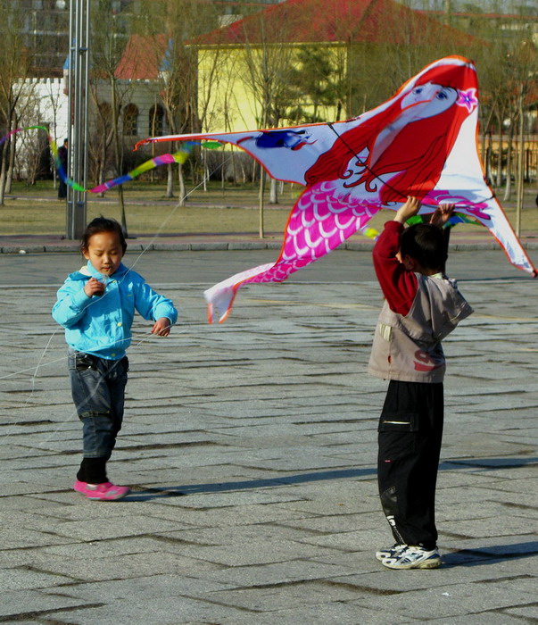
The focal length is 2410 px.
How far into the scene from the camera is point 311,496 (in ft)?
38.0

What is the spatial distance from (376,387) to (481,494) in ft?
20.7

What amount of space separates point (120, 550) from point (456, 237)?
48.3 metres

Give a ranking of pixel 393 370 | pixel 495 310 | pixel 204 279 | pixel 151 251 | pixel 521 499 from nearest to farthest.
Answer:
pixel 393 370
pixel 521 499
pixel 495 310
pixel 204 279
pixel 151 251

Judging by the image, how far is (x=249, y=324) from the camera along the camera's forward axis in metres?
25.2

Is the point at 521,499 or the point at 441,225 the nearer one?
the point at 441,225

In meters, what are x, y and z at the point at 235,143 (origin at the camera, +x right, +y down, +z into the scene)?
(-0.13, -0.67, 9.51)

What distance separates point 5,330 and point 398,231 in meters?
14.6

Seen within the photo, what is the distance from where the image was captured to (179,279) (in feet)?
116

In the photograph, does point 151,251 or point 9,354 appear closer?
point 9,354

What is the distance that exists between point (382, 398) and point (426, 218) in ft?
15.6

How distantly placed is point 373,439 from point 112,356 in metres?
3.14

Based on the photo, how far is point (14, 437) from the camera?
14156 mm

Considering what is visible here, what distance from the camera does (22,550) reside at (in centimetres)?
959

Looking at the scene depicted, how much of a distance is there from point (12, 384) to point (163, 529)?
772 cm

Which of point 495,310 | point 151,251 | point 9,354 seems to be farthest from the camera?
point 151,251

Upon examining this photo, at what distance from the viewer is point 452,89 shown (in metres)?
10.1

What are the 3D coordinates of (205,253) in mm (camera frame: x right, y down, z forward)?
(-1246, -1167, 47437)

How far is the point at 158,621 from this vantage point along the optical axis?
7.87 meters

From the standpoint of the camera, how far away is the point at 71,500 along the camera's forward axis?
11312 mm

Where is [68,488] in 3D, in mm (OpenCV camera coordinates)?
(-979, 859, 11758)

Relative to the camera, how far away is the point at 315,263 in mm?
42031

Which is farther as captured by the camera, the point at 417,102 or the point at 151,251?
the point at 151,251
